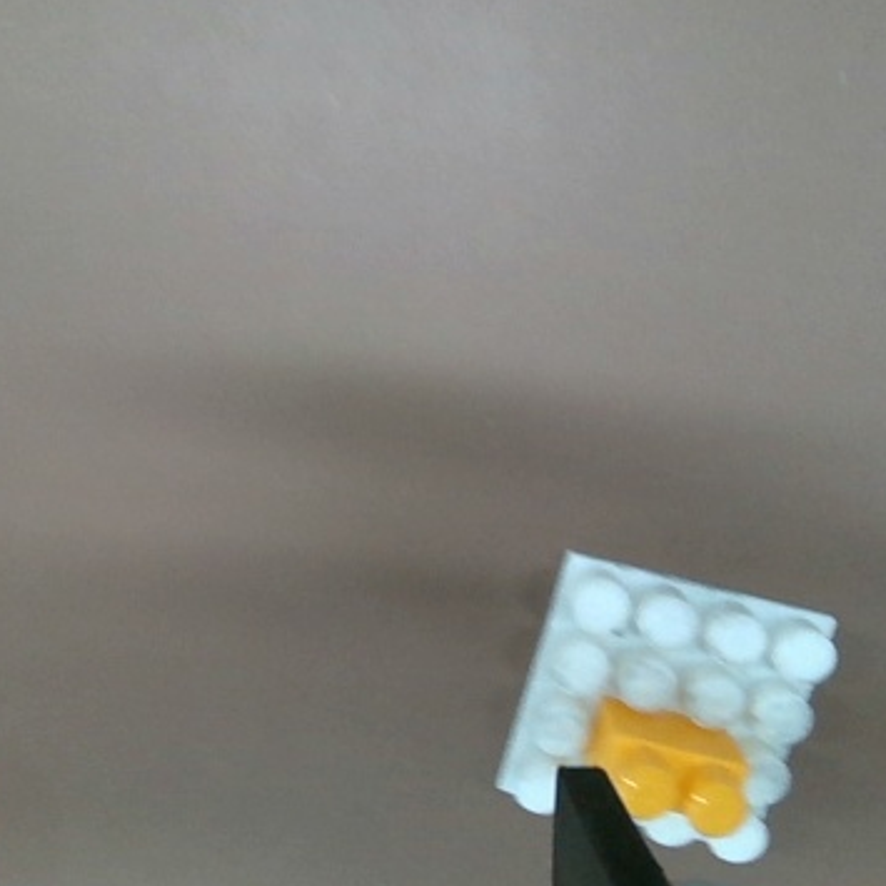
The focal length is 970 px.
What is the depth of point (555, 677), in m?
0.450
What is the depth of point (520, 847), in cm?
49.0
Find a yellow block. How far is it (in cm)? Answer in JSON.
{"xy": [672, 764], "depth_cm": 42.2}
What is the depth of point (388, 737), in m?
0.483
